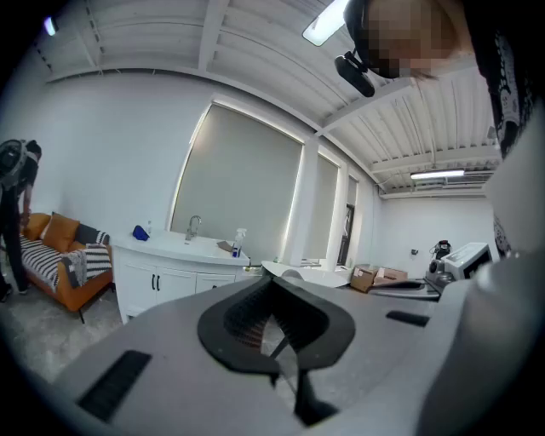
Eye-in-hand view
Looking at this photo, would you say the surface at (326,225) is nearer to the camera than the surface at (240,266)?

No

Tell me the distance from the camera to the surface at (243,139). Use m. Number only.

1.56

What's the range from the camera to the surface at (300,152) in m? Number only.

2.03

I want the one farther from the camera, the surface at (342,238) or the surface at (206,222).

surface at (342,238)

In this image, is the surface at (376,172) over 1.1 metres away from the camera?

Yes

Straight-line distance, the surface at (243,139) to the surface at (206,222) in m? Number only.

1.18

How far is the surface at (342,238) from the surface at (240,266) in m? Number only.

2.75

